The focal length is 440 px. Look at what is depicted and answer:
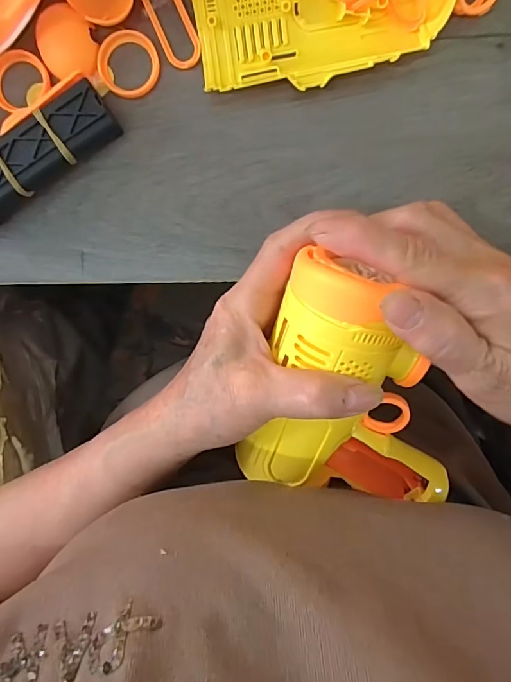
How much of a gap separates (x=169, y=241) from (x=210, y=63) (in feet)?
0.340

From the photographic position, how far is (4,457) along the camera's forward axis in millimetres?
321

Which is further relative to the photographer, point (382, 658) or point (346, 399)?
point (346, 399)

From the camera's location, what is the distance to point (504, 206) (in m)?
0.258

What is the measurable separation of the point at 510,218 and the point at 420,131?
0.071m

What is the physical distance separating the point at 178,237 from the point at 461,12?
0.199m

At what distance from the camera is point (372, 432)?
24.2 cm

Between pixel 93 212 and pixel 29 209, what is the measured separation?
0.040 m

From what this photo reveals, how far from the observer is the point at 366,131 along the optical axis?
0.254m

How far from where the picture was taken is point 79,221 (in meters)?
0.266

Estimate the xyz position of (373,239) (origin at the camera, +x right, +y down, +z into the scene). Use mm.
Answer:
(46, -40, 174)

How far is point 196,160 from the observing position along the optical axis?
10.15 inches

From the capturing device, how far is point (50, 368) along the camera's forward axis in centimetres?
41.6

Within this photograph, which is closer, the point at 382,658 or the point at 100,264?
the point at 382,658

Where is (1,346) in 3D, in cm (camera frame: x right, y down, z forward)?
(-21.7, 0.4, 37.1)

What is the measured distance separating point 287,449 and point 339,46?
0.224 meters

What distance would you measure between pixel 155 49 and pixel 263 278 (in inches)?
6.22

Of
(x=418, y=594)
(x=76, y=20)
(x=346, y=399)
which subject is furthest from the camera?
(x=76, y=20)

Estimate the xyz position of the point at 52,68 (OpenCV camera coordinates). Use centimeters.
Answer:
(-11.9, -16.0, 25.1)

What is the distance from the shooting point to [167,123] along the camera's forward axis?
0.839ft

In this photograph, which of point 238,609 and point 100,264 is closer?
point 238,609

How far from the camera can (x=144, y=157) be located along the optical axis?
0.847ft

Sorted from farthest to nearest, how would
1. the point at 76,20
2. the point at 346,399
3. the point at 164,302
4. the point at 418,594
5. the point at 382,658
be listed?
the point at 164,302 > the point at 76,20 > the point at 346,399 > the point at 418,594 > the point at 382,658
